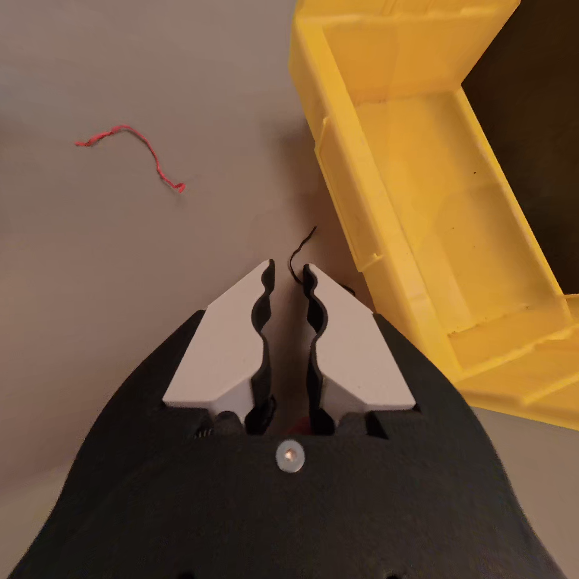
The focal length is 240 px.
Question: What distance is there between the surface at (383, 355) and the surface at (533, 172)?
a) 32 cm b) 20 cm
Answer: b

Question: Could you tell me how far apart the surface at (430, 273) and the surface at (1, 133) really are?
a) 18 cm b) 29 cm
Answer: b

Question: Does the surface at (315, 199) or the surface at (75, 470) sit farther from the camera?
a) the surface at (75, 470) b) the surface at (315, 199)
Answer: b

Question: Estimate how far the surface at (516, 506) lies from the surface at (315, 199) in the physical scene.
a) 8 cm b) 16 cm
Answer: b

